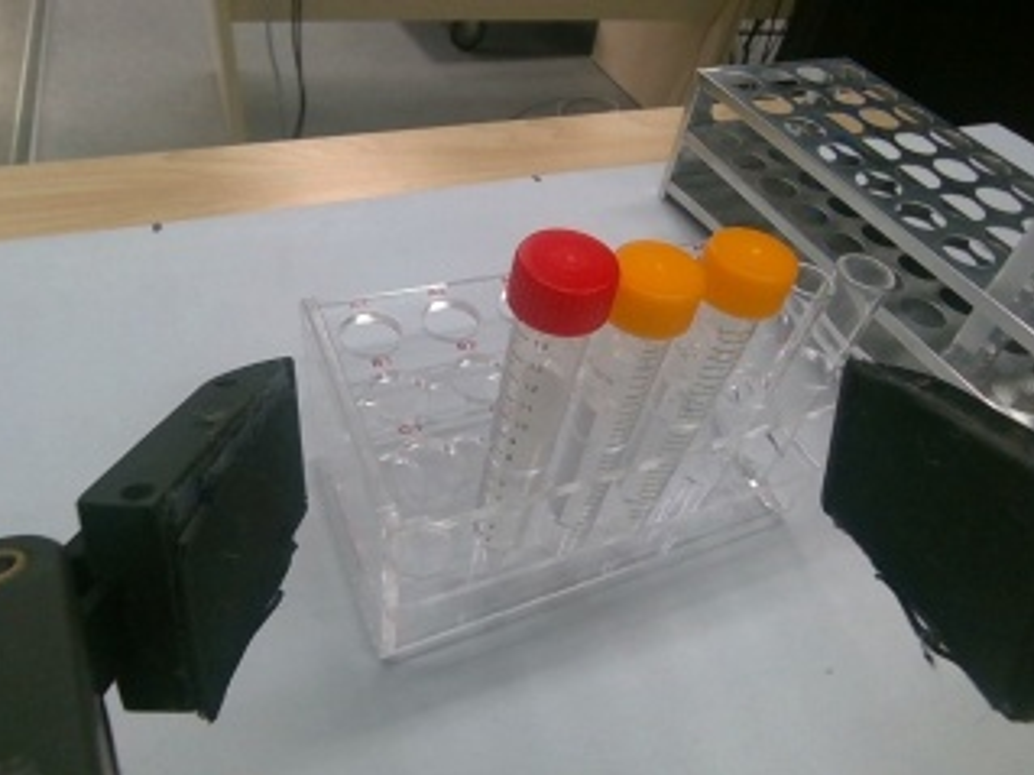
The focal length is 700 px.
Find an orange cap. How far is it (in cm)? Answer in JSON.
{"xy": [747, 257], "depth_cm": 15.2}
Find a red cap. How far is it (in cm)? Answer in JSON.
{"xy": [562, 283], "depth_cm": 12.9}
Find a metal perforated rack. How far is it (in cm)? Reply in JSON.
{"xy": [873, 183], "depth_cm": 28.8}
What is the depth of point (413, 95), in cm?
192.3
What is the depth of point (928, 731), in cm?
20.9
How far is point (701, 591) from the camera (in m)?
0.232
